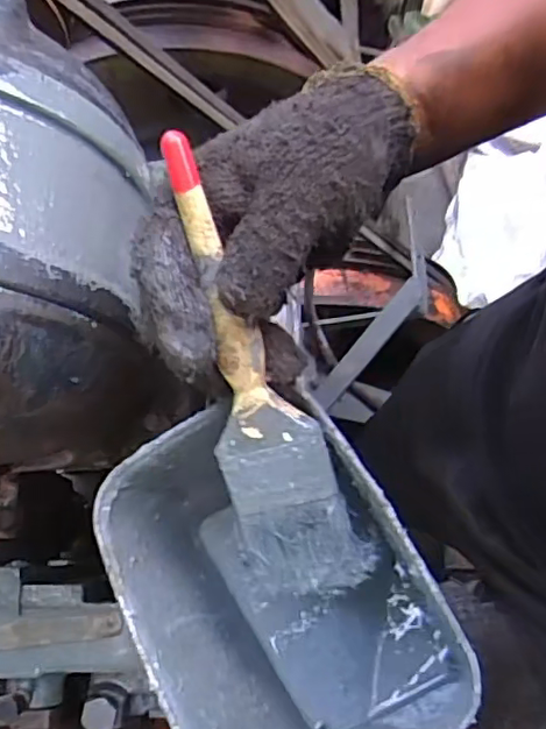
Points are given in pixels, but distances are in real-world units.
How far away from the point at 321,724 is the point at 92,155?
13.67 inches

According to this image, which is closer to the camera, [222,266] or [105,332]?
[222,266]

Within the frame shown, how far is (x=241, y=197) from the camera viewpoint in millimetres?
273

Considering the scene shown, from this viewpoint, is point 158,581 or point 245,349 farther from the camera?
point 158,581

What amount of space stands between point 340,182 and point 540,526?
0.40 meters

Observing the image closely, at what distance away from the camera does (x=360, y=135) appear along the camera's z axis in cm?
28.2

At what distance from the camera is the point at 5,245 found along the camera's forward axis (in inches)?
12.54

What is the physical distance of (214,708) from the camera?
28.3 centimetres

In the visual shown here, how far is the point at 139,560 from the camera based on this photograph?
1.015ft

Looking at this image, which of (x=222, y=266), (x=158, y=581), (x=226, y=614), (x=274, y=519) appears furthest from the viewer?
(x=226, y=614)

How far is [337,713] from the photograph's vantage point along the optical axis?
372 mm

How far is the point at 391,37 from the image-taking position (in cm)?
231.6

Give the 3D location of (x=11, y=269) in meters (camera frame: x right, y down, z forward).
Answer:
(-0.127, -0.046, 0.317)

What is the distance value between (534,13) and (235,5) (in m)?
0.89

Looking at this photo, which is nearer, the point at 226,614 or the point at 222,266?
the point at 222,266

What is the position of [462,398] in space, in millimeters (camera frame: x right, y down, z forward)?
(178, 34, 652)

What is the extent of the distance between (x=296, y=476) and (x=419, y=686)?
0.17m

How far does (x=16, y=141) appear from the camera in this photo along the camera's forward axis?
1.114ft

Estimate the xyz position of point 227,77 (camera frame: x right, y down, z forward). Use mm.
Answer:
(-81, -489, 1171)

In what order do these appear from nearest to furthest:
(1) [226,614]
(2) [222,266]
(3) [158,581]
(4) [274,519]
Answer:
(2) [222,266]
(4) [274,519]
(3) [158,581]
(1) [226,614]

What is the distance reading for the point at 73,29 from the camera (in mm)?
492

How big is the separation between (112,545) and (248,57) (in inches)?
41.62

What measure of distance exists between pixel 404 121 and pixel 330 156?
0.06 meters
